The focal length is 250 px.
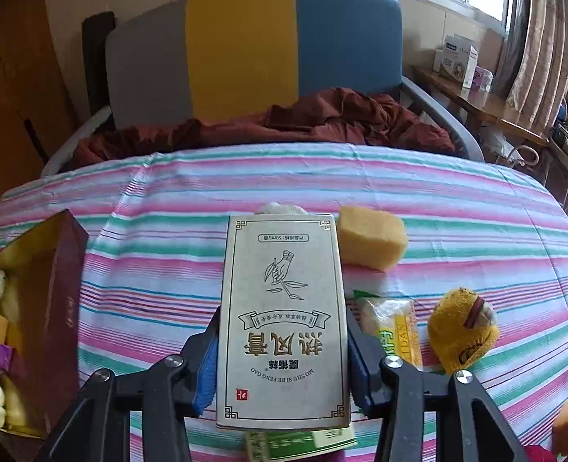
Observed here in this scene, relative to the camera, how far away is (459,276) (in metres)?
0.231

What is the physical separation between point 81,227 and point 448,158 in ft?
1.988

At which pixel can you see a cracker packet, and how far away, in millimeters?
(397, 328), 179 millimeters

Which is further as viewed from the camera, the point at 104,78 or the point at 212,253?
the point at 104,78

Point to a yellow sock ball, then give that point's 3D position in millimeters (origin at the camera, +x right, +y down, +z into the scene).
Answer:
(462,330), at (148, 79, 157)

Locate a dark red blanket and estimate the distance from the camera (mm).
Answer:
(288,123), 499 mm

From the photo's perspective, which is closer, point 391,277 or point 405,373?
point 405,373

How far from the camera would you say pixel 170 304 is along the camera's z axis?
0.217 metres

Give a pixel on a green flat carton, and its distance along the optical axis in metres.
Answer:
[300,443], 0.117 metres

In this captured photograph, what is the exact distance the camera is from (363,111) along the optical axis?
51.3 cm

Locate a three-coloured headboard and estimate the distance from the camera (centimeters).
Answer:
[247,45], 66.5 centimeters

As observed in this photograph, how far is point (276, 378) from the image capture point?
81mm

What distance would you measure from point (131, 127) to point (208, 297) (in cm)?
49.9

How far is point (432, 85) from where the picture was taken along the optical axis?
30.35 inches

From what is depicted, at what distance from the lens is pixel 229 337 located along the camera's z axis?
0.295 ft

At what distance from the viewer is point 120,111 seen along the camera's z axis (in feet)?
2.580

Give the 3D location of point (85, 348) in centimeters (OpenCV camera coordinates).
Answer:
(-20.7, 11.7, 17.9)

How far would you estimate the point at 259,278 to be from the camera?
10.2 centimetres

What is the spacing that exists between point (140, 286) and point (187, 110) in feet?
2.601

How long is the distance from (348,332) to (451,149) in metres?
0.580

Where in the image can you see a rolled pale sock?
(282, 208)

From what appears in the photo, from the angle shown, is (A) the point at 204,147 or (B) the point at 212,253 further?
(A) the point at 204,147

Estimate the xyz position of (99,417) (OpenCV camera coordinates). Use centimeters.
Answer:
(-5.2, 5.2, 4.2)
